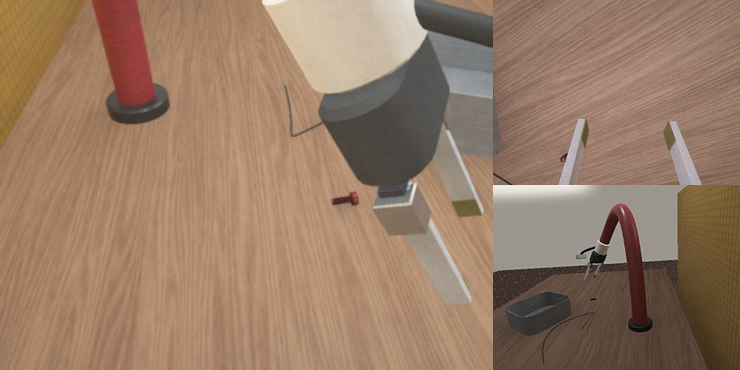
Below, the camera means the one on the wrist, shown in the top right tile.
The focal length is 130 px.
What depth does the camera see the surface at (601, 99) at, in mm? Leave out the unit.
200
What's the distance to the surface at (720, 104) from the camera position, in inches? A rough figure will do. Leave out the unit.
7
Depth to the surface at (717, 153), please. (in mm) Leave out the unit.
190
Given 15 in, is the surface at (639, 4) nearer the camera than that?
yep
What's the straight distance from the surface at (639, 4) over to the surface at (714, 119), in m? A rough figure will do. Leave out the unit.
0.19
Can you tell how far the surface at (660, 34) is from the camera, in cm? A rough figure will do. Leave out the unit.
17
